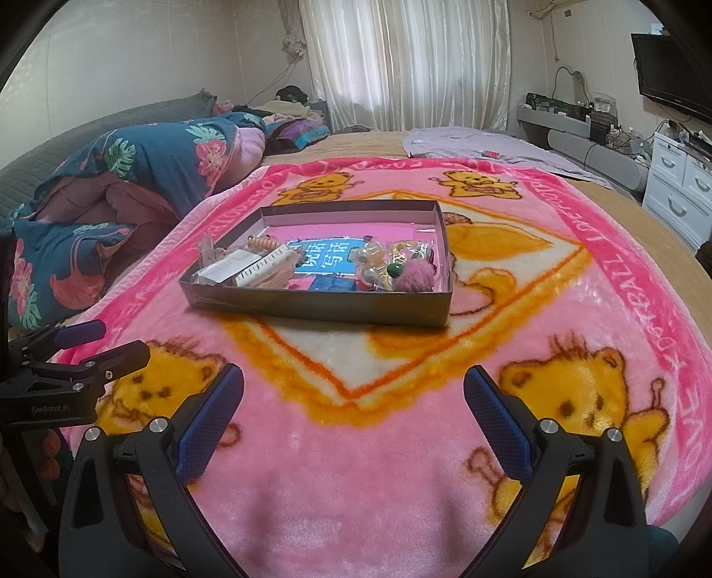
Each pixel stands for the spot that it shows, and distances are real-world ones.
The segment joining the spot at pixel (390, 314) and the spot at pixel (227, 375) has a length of 16.3 cm.
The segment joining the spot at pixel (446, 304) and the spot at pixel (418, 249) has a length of 8.2 cm.
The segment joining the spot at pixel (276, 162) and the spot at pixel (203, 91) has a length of 144.7 cm.
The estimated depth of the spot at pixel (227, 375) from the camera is 9.6 cm.
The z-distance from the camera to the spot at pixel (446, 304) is 21.9 cm.
